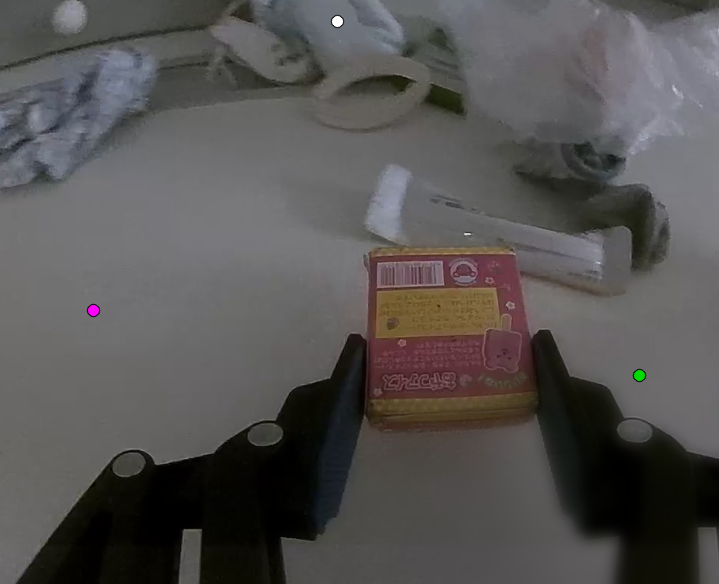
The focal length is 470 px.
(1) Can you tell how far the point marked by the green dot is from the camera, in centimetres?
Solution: 14
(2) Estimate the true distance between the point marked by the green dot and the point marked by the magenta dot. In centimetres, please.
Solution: 20
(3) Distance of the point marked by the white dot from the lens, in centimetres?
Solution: 18
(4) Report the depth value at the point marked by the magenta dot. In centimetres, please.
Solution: 16
